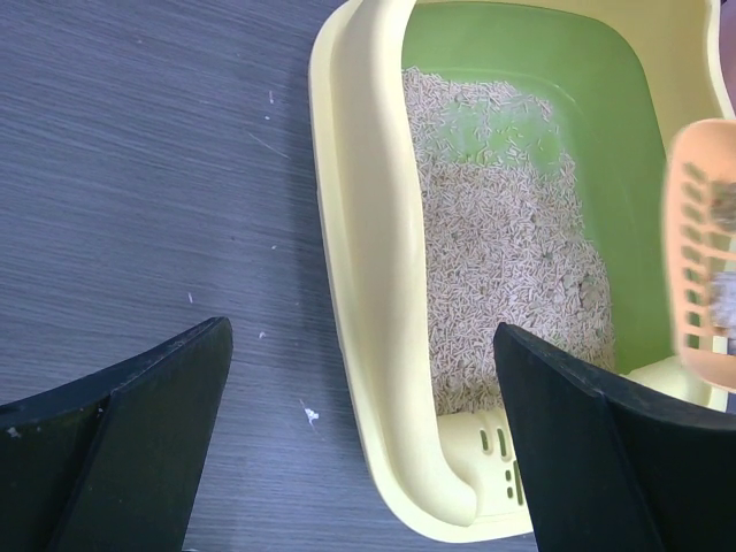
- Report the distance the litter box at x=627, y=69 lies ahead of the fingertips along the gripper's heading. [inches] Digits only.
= 10.0
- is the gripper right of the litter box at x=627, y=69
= Nope.
